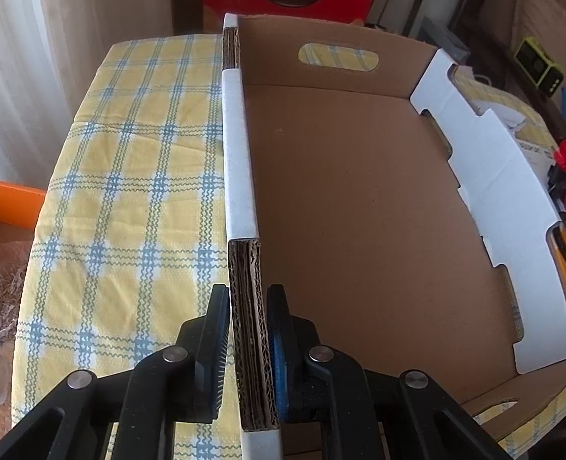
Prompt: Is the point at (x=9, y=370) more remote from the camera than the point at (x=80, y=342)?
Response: Yes.

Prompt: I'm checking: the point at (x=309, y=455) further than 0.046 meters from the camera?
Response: Yes.

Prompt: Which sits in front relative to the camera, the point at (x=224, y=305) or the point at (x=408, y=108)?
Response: point at (x=224, y=305)

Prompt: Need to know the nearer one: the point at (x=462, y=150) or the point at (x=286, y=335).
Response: point at (x=286, y=335)

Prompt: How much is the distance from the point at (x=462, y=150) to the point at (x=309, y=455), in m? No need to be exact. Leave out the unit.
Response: 0.22

